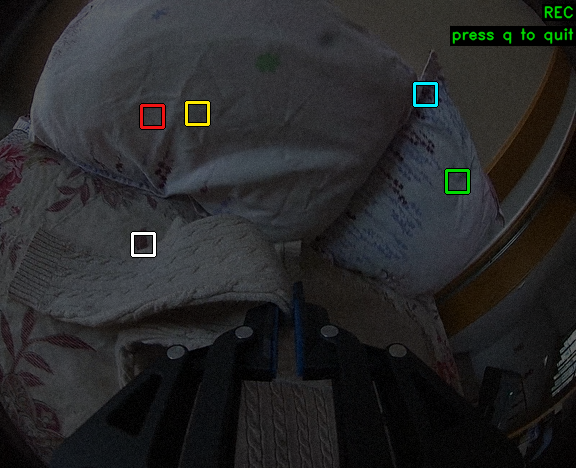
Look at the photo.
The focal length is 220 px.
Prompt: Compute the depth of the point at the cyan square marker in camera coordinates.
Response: 25.0 centimetres.

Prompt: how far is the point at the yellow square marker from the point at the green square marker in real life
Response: 41.6 centimetres.

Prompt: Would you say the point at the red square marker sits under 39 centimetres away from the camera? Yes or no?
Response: Yes.

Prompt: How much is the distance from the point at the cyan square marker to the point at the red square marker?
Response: 38.1 centimetres.

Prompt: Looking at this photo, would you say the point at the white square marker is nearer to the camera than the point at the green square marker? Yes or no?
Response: Yes.

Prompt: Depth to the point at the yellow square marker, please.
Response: 17.2 centimetres.

